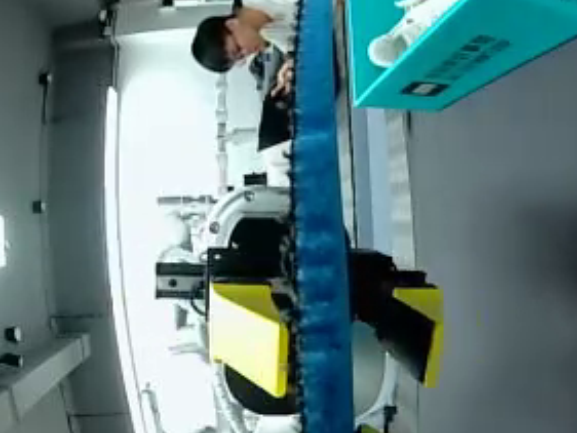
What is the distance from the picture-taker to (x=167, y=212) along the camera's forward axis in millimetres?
1597

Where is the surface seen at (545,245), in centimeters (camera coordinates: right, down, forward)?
(27.7, 2.5, 40.9)

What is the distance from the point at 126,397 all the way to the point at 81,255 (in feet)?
5.66

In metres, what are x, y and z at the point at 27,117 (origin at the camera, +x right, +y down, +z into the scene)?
(-2.894, -1.155, 4.067)

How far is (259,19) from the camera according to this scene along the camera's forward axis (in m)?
1.58

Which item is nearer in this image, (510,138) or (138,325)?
(510,138)

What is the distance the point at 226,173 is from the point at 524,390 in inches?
149.43

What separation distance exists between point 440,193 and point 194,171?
4236mm

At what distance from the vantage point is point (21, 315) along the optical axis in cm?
373.5

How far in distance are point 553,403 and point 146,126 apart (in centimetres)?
486.5

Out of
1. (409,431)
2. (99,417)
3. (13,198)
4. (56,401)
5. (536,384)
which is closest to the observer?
(536,384)

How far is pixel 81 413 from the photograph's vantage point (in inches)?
175.84

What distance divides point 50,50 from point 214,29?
161.69 inches

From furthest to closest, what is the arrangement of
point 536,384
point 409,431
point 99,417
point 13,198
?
point 99,417 > point 13,198 > point 409,431 > point 536,384

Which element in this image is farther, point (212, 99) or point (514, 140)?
point (212, 99)

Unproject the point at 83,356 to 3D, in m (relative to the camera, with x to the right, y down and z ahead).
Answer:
(-2.374, 1.489, 4.319)

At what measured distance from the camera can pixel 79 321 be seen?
14.825ft

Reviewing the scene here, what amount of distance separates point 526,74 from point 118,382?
5158 millimetres

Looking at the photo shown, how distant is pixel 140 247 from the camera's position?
4649 millimetres

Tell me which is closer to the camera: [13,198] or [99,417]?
[13,198]

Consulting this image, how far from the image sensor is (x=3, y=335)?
3.31m

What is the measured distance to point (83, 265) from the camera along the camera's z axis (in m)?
4.54

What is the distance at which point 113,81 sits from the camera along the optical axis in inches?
181.78
